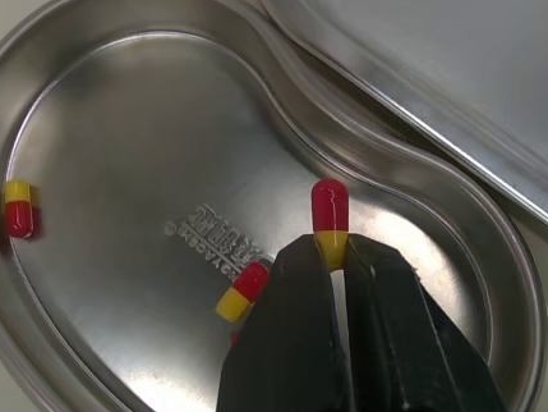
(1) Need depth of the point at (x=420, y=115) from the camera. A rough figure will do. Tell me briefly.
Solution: 5 in, roughly.
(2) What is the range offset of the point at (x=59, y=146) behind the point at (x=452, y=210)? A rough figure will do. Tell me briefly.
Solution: 1 in farther.
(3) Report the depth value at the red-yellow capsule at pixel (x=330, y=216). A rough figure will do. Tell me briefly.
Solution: 4 in.
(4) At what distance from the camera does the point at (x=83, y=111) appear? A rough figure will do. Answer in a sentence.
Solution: It's about 7 in away.
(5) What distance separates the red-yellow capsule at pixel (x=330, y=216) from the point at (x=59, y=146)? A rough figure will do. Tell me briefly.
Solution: Roughly 4 in in a straight line.
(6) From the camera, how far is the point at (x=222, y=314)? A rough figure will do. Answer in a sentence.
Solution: Its depth is about 6 in.
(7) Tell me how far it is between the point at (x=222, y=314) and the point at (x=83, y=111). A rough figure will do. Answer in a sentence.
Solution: They're about 3 in apart.
